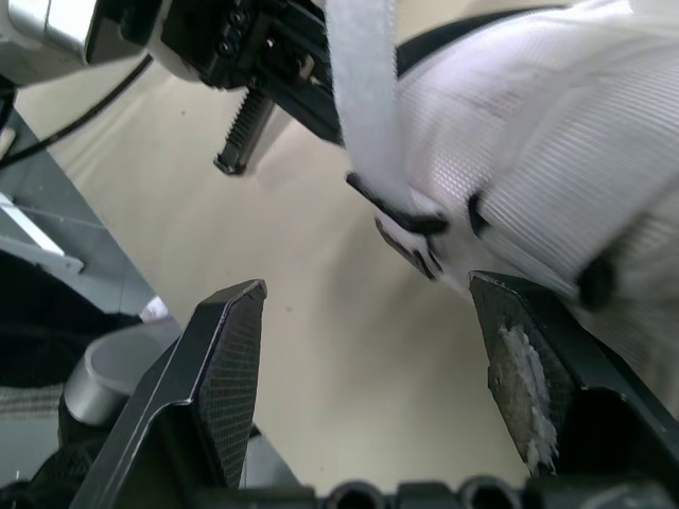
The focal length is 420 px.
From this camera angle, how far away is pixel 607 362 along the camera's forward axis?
6.2 cm

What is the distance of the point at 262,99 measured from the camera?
0.578 ft

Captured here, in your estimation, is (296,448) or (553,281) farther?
(296,448)

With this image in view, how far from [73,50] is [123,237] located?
5.68 inches

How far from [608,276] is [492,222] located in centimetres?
2.2

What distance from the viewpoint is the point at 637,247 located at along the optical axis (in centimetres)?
6.7

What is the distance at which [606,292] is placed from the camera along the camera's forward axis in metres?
0.072

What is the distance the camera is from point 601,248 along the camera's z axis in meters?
0.070

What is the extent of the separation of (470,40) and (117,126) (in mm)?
272

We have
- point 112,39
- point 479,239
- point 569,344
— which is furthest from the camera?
point 112,39

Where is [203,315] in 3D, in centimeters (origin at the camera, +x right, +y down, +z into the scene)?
(-2.5, 1.1, 7.7)

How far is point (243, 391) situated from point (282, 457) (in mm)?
111

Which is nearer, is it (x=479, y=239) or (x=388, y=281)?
(x=479, y=239)

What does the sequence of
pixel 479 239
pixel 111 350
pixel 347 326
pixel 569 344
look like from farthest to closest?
pixel 111 350 > pixel 347 326 > pixel 479 239 > pixel 569 344

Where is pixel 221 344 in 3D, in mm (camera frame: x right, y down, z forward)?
(-20, 15, 70)

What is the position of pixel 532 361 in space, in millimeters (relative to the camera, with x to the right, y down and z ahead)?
(32, 18, 69)

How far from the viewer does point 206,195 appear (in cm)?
24.2

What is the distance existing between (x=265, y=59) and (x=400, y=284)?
10.2cm

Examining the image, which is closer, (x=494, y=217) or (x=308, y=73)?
(x=494, y=217)

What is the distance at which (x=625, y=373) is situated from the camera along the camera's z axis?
6.1 centimetres

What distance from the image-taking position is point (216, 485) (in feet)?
0.219

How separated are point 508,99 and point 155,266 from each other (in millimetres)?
209

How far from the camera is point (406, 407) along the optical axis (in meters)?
0.158
